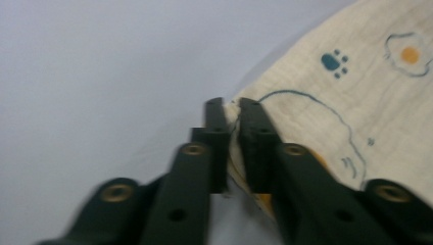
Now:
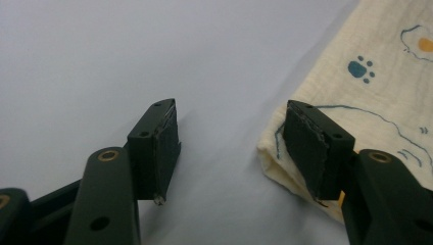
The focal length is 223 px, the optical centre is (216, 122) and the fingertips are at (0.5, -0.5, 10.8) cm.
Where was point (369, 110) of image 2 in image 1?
[331, 108]
